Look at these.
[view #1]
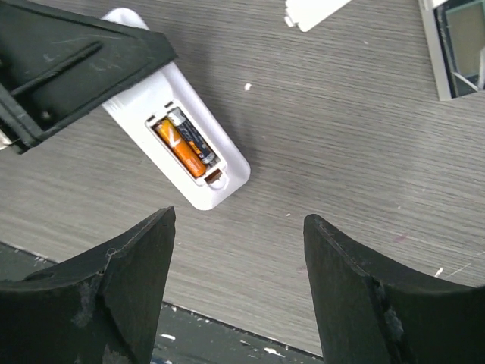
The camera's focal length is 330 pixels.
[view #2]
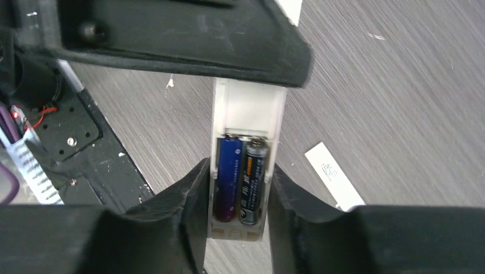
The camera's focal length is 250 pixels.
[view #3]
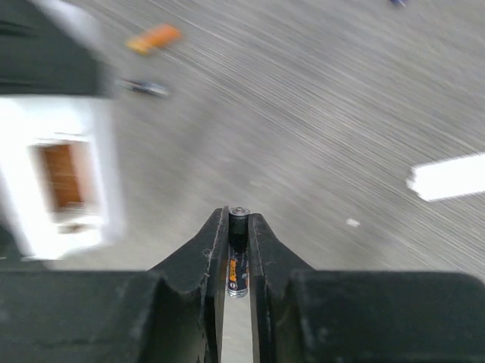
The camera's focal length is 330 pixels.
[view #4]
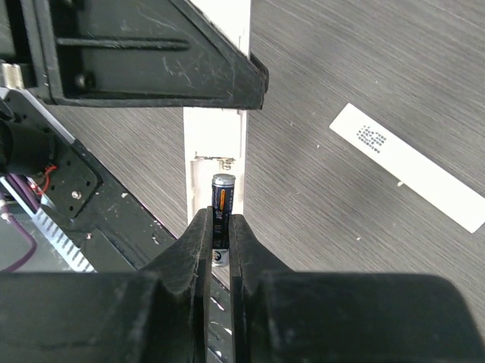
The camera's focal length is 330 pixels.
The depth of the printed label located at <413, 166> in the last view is 30 cm.
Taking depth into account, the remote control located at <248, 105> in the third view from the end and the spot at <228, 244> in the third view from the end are 27 cm apart.
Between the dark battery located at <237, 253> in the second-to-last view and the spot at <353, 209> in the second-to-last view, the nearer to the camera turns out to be the dark battery located at <237, 253> in the second-to-last view.
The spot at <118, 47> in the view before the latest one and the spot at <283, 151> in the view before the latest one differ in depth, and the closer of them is the spot at <283, 151> in the view before the latest one.
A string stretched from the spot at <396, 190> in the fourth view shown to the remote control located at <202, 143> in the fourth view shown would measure 22 cm.
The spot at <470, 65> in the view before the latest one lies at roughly 24 cm from the camera.
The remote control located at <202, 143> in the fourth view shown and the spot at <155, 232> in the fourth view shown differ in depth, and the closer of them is the remote control located at <202, 143> in the fourth view shown.
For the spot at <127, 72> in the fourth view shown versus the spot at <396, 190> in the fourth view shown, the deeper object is the spot at <396, 190> in the fourth view shown.
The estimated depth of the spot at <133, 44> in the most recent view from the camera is 12 cm.
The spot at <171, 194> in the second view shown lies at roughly 9 cm from the camera.
